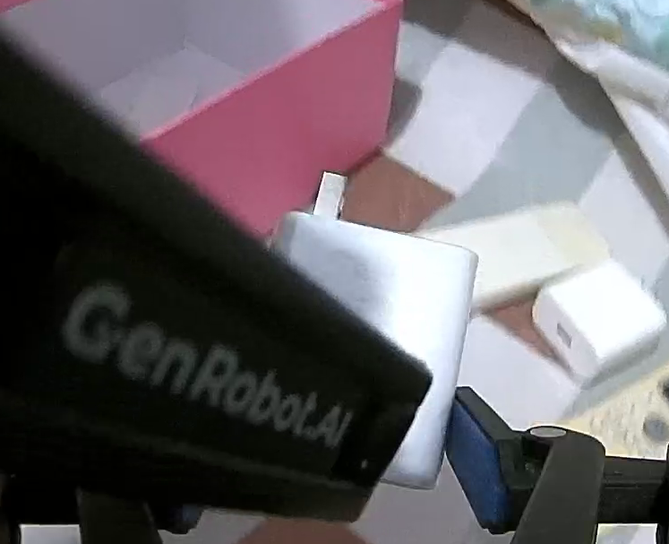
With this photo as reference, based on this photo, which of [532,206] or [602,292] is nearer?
[602,292]

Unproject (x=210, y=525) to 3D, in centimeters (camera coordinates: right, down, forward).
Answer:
(-5.1, 10.5, 25.7)

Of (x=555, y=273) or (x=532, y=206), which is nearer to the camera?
(x=555, y=273)

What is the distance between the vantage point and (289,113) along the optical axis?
0.324 meters

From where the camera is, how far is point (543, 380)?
1.036ft

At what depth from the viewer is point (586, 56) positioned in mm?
353

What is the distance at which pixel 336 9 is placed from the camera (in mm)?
390

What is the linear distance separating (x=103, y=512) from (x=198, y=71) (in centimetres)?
44.7

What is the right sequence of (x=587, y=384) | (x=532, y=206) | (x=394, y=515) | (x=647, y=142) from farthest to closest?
(x=532, y=206)
(x=647, y=142)
(x=587, y=384)
(x=394, y=515)

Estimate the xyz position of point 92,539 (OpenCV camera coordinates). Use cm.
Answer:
(-2.7, 3.0, 6.6)

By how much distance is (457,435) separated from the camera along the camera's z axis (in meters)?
0.130

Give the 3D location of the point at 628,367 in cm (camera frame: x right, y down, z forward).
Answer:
(15.3, 5.1, 32.1)

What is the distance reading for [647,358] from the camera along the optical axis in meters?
0.327

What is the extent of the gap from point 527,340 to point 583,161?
13.8 centimetres

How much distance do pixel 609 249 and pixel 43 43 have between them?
1.241ft

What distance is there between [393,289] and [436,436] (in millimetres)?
33

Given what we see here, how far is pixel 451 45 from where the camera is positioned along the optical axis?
42.9 centimetres

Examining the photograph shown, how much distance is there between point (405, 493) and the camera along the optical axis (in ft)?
0.893

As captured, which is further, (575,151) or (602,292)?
(575,151)

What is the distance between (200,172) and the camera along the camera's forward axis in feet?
0.958

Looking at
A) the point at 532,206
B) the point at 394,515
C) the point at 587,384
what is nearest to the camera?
the point at 394,515

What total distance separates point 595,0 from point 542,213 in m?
0.128

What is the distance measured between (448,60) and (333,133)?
11.8 cm
